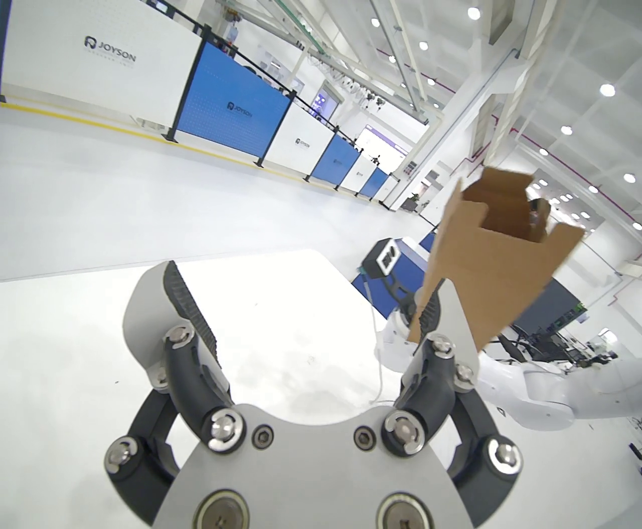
### Can I get the width of the blue divider at 230,107? (in meters) A rough figure will do.
0.9m

### Find the distance between the blue divider at 230,107 and the camera. (in meters) A rough figure will do.
2.8m

